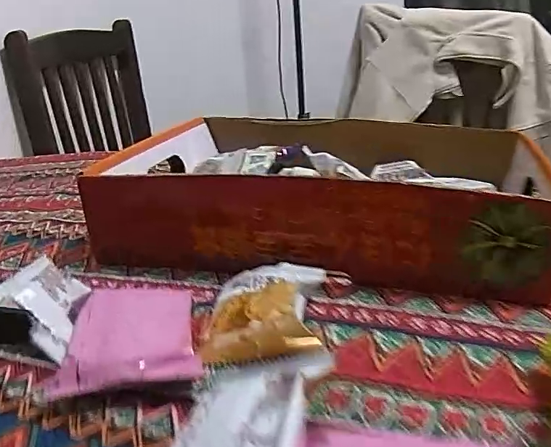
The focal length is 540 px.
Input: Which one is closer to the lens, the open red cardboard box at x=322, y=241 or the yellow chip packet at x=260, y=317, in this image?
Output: the yellow chip packet
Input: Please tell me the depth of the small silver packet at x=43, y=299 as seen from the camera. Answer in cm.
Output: 29.4cm
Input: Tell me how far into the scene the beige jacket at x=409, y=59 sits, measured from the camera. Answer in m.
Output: 1.194m
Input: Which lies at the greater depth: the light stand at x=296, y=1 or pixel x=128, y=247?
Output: the light stand at x=296, y=1
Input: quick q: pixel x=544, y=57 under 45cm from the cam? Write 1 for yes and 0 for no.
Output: 0
